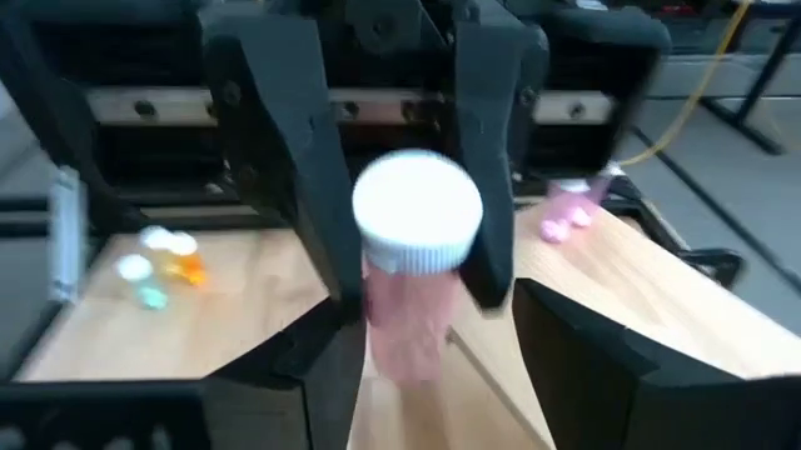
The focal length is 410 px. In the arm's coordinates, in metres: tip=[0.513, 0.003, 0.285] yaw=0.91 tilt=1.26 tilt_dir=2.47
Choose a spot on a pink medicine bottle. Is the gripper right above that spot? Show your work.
Pink medicine bottle: pixel (418, 211)
Spot straight below the gripper: (448, 293)
Gap right in the image: about -0.010 m
Gap up in the image: about -0.005 m (measured in the arm's xy plane; from this camera angle, the point appears above the landing spot)
Image right, in the arm's axes = (cos(yaw), sin(yaw)) = (cos(0.91), sin(0.91)) = (0.614, 0.790)
Image up, in the arm's axes = (-sin(yaw), cos(yaw)) = (-0.790, 0.614)
Move = gap right * image right + gap up * image up = -0.010 * (0.614, 0.790) + (-0.005) * (-0.790, 0.614) = (-0.002, -0.011) m
Target = tip + move = (0.513, 0.003) + (-0.002, -0.011) = (0.511, -0.008) m
Length of the move = sqrt((-0.002)^2 + (-0.011)^2) = 0.011 m
Lined up (within 0.02 m)? 0.011 < 0.02, so yes
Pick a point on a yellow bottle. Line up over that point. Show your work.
Yellow bottle: pixel (188, 260)
Spot straight below the gripper: (448, 293)
Gap right in the image: about -0.252 m
Gap up in the image: about 0.256 m
Image right, in the arm's axes = (cos(yaw), sin(yaw)) = (cos(0.91), sin(0.91)) = (0.614, 0.790)
Image up, in the arm's axes = (-sin(yaw), cos(yaw)) = (-0.790, 0.614)
Move = gap right * image right + gap up * image up = -0.252 * (0.614, 0.790) + 0.256 * (-0.790, 0.614) = (-0.357, -0.042) m
Target = tip + move = (0.513, 0.003) + (-0.357, -0.042) = (0.156, -0.039) m
Length of the move = sqrt((-0.357)^2 + (-0.042)^2) = 0.359 m
Lined up already (within 0.02 m)? 0.359 >= 0.02, so no
